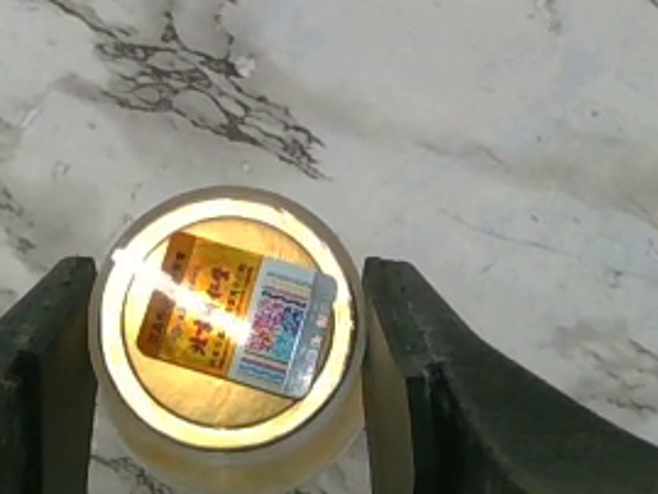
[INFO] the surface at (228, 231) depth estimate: 5 inches
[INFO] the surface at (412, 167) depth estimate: 10 inches
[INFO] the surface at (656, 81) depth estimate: 11 inches
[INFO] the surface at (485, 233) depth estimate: 10 inches
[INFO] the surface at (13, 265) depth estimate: 9 inches
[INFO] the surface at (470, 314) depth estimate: 10 inches
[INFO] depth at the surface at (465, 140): 10 inches
